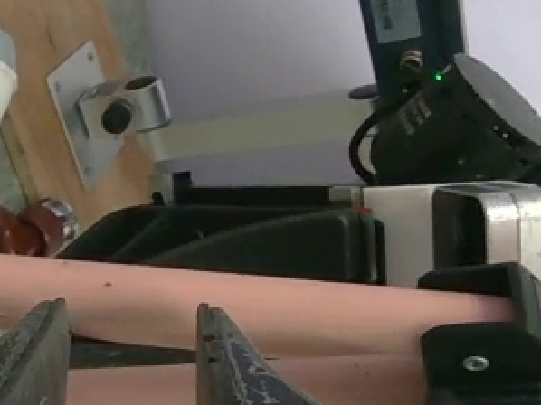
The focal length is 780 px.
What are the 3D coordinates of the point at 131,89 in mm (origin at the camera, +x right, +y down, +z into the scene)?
(-113, -91, 626)

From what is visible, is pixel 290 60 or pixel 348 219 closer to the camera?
pixel 348 219

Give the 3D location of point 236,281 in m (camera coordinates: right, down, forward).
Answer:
(-0.007, 0.016, 0.162)

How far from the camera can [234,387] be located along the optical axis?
3.89 inches

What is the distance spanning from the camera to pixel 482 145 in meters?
0.317

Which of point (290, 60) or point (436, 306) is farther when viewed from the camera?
point (290, 60)

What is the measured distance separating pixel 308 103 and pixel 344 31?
0.284 meters

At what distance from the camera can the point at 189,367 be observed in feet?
0.627

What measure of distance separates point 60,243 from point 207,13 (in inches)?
17.46

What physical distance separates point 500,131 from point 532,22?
554 millimetres

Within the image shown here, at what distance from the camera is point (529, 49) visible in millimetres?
820

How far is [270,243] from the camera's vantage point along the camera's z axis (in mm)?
254

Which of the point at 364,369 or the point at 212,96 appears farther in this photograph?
the point at 212,96

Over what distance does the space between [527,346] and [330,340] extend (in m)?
0.036

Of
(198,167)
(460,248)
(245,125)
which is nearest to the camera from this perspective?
(460,248)

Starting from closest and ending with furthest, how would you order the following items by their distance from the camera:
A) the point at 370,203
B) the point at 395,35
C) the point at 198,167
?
the point at 370,203, the point at 395,35, the point at 198,167

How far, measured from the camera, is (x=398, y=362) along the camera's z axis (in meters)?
0.164

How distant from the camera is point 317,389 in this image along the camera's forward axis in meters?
0.164

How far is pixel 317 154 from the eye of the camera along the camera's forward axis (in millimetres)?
827

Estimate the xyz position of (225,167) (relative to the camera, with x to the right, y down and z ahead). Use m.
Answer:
(-0.051, -0.038, 0.855)

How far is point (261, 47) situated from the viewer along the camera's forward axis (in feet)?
2.902

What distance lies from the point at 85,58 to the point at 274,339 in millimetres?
545

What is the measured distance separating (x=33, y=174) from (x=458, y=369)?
1.493 feet
